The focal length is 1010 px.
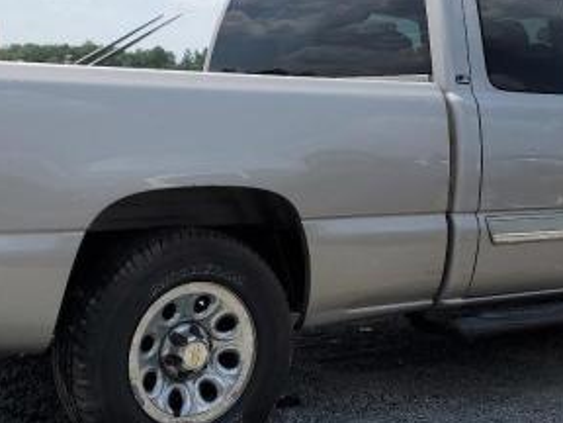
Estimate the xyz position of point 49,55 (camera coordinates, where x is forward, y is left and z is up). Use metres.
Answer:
(5.60, 1.29, 0.86)

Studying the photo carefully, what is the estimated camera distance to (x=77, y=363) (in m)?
3.44

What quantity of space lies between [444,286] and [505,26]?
4.04 feet

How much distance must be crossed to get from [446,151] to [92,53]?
186 cm

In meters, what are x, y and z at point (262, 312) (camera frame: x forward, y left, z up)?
(3.80, 0.07, -0.38)

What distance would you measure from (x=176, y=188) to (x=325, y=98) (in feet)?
2.34

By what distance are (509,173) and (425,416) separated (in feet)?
3.65

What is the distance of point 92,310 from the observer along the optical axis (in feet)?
11.3

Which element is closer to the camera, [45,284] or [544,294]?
[45,284]

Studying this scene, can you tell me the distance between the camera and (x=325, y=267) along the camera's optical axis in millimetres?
3990

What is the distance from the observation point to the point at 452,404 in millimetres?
4597

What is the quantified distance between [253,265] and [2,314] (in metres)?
0.94

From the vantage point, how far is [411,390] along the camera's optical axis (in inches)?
189

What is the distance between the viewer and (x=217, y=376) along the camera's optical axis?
3765mm

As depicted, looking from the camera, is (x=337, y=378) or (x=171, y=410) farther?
(x=337, y=378)

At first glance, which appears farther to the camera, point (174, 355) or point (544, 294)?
point (544, 294)

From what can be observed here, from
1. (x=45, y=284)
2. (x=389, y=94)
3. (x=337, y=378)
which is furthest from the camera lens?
(x=337, y=378)

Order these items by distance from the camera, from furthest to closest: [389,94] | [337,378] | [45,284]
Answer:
1. [337,378]
2. [389,94]
3. [45,284]

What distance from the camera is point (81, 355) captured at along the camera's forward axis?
343 centimetres

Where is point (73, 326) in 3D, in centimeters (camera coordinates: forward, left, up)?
(347, 72, -40)

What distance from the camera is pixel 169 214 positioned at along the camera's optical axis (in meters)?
3.66

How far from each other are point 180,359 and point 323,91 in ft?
3.82

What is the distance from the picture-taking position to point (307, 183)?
12.7 ft
